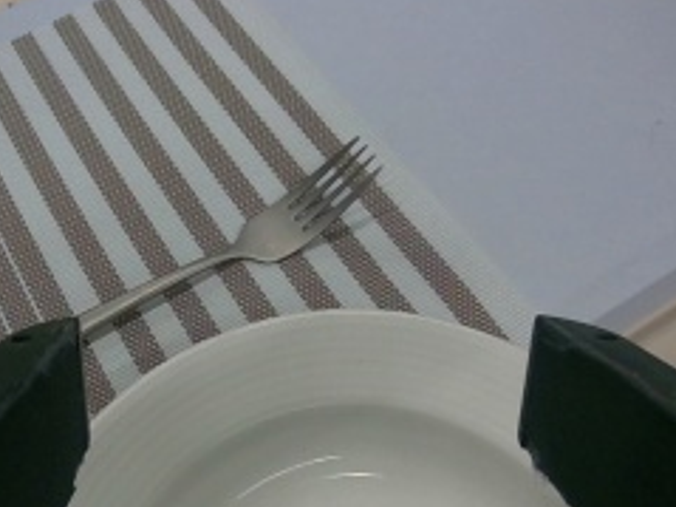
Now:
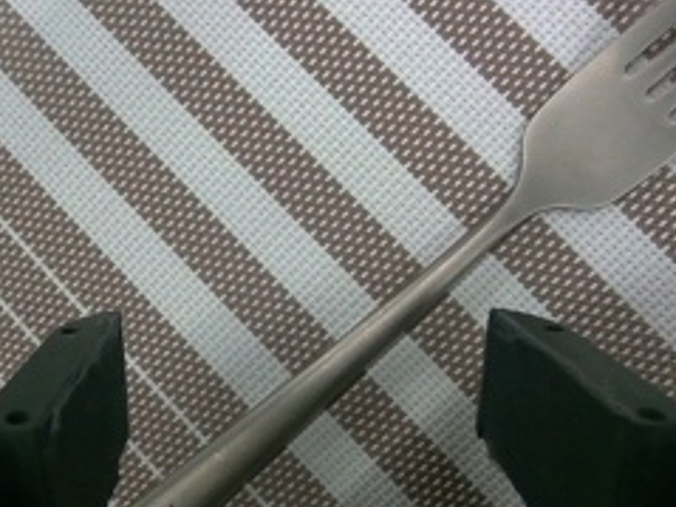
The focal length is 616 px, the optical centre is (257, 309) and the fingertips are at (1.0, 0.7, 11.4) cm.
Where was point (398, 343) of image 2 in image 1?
[162, 304]
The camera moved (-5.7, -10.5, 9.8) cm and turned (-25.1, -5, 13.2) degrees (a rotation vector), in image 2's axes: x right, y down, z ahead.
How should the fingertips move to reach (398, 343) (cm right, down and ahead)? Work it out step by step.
Match in image 1: (162, 304)
Lens distortion: small
Without the rotation = (162, 304) rotated by (25.1, 5, -13.2) degrees = (178, 37)
Shift in y = 37 - 343 = -306 px
Pixels from centre = 37 - 309 = -272 px
Depth = (focal length · move down - pixels from centre · move ahead) / shift = (616 · (-10.5) - (-272) · 9.8) / (-306) = (-6468 - (-2665.6)) / (-306) = -3802.4 / (-306) = 12.4 cm
Right of the camera = (x - centre x) · depth / focal length = (398 - 257) · 12.4 / 616 = 2.8 cm
Down from the camera = (y - centre y) · depth / focal length = (343 - 309) · 12.4 / 616 = 0.7 cm
From the fingertips = (right, down, depth) - fingertips = (2.8, 0.7, 12.4) - (1.0, 0.7, 11.4) = (1.8, 0.0, 1.0) cm
Would the fingertips close on that exact spot? maybe
